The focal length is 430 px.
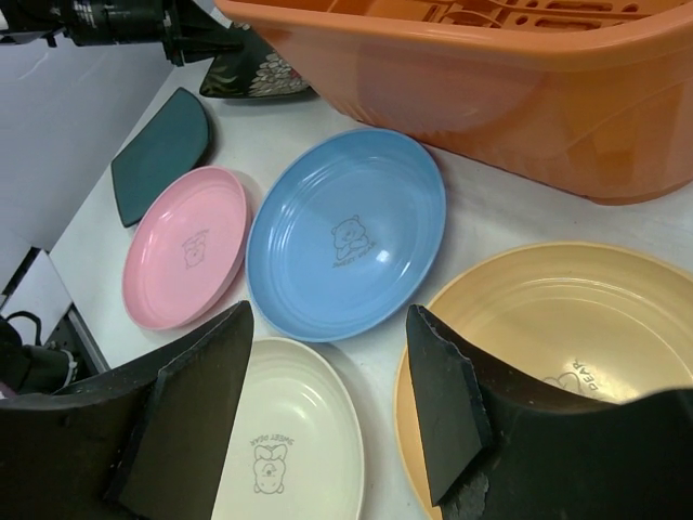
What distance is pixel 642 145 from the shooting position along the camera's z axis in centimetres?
20.4

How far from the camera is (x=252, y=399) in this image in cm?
37.1

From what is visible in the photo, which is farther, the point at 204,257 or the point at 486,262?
the point at 204,257

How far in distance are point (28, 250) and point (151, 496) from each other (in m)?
0.841

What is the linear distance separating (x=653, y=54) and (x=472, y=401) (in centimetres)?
14.2

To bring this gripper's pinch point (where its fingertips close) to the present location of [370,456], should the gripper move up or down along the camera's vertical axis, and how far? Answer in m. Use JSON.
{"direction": "down", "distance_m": 0.119}

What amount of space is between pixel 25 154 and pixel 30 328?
278 mm

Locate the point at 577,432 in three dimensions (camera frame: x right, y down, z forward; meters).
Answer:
(0.025, 0.018, 0.046)

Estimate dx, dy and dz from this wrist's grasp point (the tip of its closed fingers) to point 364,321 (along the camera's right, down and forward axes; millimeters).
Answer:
(20, 26, 185)

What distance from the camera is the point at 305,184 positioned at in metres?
0.425

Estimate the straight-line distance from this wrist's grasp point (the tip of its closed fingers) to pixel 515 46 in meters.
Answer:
0.126

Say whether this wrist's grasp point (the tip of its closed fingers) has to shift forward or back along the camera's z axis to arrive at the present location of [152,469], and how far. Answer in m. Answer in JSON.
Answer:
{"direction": "back", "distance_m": 0.076}

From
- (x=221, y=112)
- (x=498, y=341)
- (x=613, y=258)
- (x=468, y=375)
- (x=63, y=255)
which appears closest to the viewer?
(x=468, y=375)

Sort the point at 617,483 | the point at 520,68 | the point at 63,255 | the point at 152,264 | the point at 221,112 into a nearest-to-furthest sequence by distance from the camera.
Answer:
the point at 617,483
the point at 520,68
the point at 152,264
the point at 221,112
the point at 63,255

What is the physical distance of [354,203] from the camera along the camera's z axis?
392 millimetres

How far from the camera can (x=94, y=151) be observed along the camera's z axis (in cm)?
73.2

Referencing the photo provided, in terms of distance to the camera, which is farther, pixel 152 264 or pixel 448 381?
pixel 152 264

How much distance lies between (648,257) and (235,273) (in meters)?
0.343

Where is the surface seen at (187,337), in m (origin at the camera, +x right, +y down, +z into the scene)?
(-0.041, 0.018, 0.109)

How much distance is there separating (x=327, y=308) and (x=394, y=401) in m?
0.108

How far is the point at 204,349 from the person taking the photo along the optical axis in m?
0.101

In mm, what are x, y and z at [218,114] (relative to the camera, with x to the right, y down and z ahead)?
(-179, -211, 587)

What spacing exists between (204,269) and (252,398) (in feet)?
0.559

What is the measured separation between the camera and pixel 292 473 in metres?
0.327

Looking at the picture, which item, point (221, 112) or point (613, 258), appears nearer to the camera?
point (613, 258)

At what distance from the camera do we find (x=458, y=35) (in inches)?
7.10

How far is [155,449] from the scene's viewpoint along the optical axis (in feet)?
0.245
